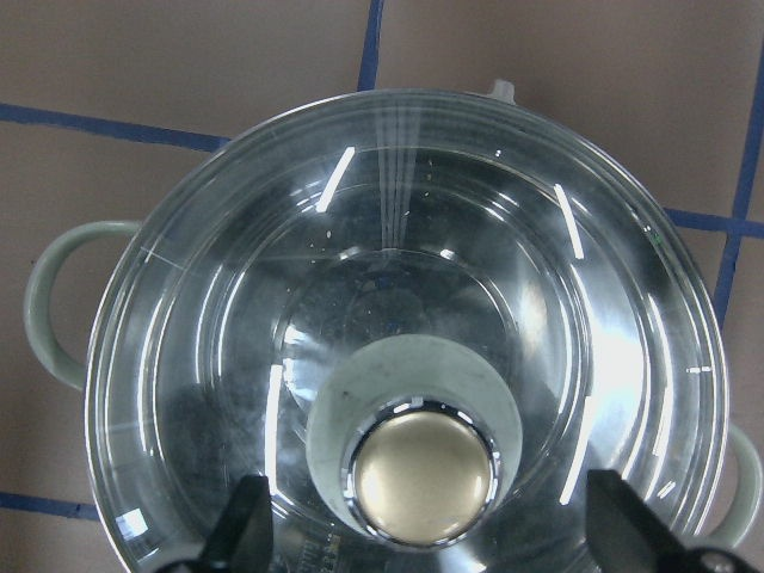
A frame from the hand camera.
<question>Relative to the gripper's current aim, how far over and up or down is the pot at <388, 351>? Reply in plain English.</question>
<answer>Pointing the fingers straight at the pot at <388, 351> calls for a shift of 1.1 cm left and 3.8 cm up.</answer>
<question>Estimate the distance between the camera and the pot at <388, 351>. Reply in plain English.</question>
<answer>From where the picture was taken, the pot at <388, 351> is about 17.0 cm away.</answer>
